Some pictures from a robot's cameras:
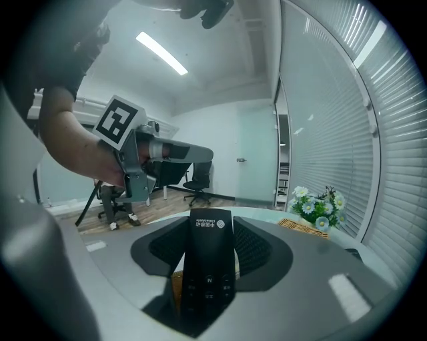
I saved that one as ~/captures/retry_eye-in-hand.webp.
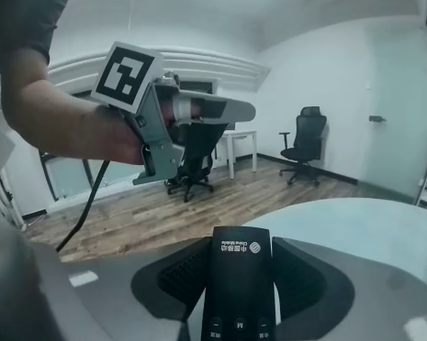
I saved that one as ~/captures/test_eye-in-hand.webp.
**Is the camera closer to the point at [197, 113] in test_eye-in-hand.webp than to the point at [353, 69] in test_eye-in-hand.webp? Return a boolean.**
True

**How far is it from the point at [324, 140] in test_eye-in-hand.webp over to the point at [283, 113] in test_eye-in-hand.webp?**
1.01 meters.

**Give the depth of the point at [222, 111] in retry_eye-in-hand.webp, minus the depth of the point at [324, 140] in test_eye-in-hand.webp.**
0.67 meters.

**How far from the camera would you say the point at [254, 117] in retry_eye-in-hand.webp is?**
2.09 meters.

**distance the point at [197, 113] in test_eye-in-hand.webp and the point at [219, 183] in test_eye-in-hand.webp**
2.11 meters.

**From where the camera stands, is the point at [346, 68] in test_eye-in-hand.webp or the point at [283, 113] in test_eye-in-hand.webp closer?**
The point at [346, 68] in test_eye-in-hand.webp.

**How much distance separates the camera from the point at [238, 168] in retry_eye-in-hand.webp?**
2.33 meters.

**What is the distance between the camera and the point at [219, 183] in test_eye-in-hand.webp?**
2.24 meters.

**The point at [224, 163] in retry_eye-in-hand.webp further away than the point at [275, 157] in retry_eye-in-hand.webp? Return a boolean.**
True

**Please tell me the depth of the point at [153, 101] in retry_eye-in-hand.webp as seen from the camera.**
2.33 meters.

